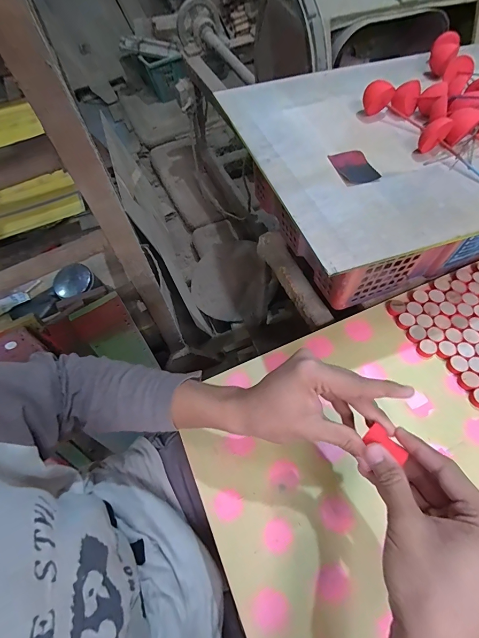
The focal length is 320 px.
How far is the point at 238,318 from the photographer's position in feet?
3.630

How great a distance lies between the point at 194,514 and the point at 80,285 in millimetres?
460

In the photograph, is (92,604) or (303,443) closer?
(92,604)

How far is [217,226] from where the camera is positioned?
1360mm

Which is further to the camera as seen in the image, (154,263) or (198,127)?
(198,127)

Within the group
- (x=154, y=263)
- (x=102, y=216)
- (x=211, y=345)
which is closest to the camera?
(x=102, y=216)

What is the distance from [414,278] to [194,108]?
1.136 m

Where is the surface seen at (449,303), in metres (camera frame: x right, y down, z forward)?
(0.298, -0.022, 0.459)

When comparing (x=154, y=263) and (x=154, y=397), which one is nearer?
(x=154, y=397)

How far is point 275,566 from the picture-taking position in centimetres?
33.7

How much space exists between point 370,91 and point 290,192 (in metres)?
0.200

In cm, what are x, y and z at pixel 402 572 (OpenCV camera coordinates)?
(10.2, 15.8, 20.1)

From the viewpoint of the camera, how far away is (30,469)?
0.945ft

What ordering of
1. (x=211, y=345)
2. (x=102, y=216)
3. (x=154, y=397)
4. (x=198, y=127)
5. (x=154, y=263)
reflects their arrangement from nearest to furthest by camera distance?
(x=154, y=397) < (x=102, y=216) < (x=154, y=263) < (x=211, y=345) < (x=198, y=127)

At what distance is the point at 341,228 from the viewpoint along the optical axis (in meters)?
0.323

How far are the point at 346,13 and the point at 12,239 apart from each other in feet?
3.214

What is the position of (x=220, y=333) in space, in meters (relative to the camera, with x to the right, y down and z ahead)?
(-0.065, 0.051, 1.117)

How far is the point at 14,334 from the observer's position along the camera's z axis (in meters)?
0.578

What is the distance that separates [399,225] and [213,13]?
49.66 inches

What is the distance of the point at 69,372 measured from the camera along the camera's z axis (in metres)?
0.353

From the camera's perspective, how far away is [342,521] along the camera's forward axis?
1.142 ft

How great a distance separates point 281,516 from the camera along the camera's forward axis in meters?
0.356

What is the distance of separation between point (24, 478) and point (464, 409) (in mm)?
478
